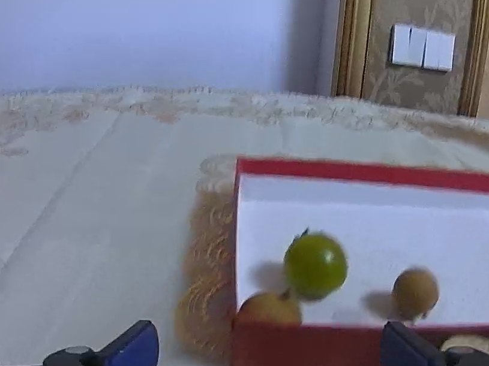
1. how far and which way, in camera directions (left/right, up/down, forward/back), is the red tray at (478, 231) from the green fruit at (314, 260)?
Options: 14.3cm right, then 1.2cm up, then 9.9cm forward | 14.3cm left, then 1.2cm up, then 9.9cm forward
14.3cm right, then 1.2cm up, then 9.9cm forward
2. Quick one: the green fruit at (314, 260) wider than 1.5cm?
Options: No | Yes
Yes
